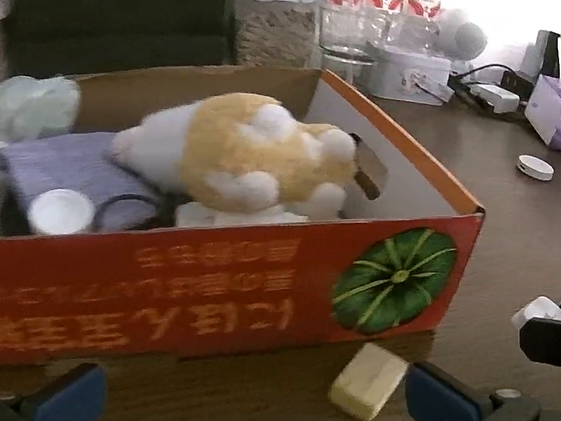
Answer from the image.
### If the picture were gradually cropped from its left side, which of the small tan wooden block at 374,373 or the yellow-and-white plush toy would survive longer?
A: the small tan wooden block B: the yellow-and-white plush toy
A: the small tan wooden block

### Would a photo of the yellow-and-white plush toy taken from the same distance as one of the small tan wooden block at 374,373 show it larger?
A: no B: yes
B: yes

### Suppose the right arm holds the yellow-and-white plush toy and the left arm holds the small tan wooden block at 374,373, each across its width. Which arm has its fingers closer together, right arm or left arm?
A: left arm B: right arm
A: left arm

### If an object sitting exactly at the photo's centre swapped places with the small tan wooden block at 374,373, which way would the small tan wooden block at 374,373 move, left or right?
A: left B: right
A: left

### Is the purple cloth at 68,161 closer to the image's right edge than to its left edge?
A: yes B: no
B: no

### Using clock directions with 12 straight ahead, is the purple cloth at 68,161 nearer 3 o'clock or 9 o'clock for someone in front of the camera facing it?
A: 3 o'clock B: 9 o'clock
A: 3 o'clock

